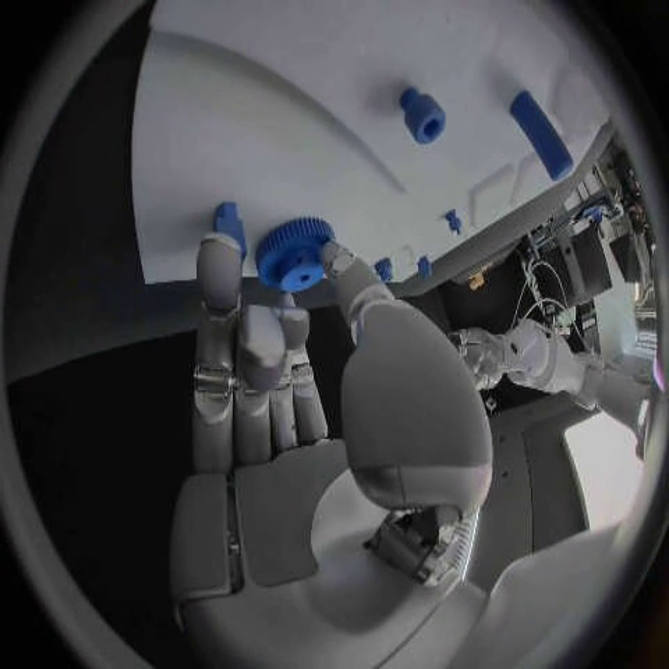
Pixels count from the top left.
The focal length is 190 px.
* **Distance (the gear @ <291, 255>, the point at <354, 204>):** 2.0in
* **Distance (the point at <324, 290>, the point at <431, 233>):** 5.9in
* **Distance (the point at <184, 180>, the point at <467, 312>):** 105.3in
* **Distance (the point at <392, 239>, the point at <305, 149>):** 5.2in
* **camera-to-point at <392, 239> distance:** 7.0in
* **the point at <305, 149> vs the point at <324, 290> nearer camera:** The point at <305, 149>
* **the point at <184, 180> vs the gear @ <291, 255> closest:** The point at <184, 180>
